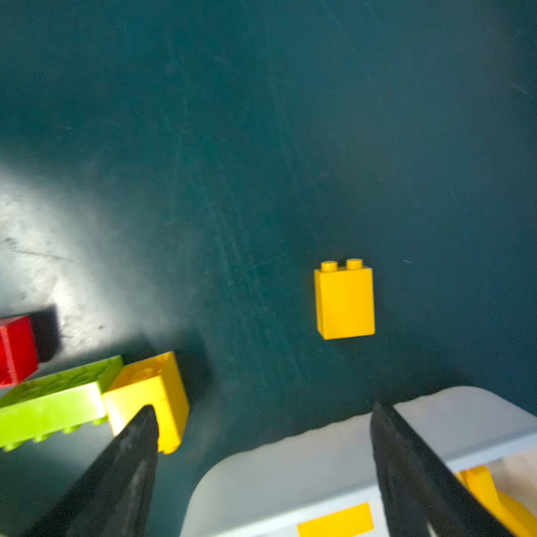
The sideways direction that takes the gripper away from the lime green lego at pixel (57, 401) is right.
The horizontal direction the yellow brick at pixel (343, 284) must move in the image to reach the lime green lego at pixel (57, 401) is left.
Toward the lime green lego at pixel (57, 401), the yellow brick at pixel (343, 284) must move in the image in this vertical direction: down.
